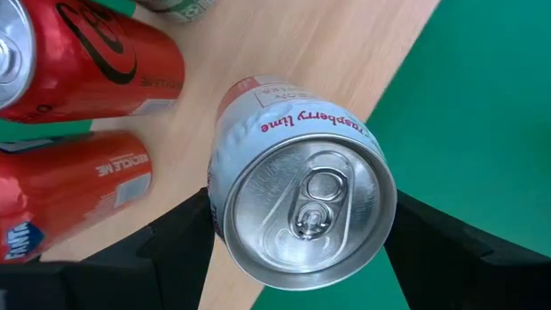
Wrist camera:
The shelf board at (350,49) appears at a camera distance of 20 centimetres.
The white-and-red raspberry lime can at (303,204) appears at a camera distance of 9 centimetres.
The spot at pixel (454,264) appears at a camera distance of 7 centimetres.
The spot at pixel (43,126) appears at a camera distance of 30 centimetres.
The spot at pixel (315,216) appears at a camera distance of 9 centimetres.
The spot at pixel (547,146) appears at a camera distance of 23 centimetres.
